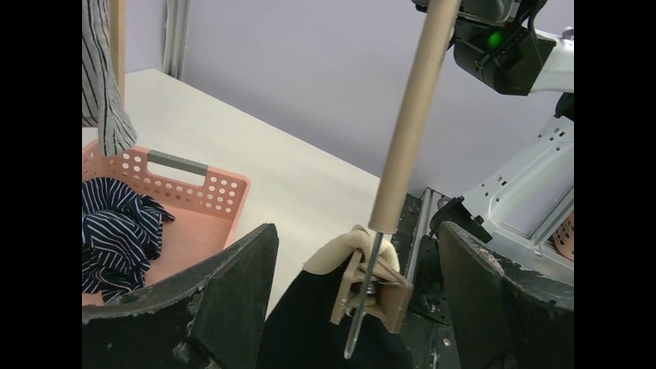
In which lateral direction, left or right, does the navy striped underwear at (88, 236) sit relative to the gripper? Left.
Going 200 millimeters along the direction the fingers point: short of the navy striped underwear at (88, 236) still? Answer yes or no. No.
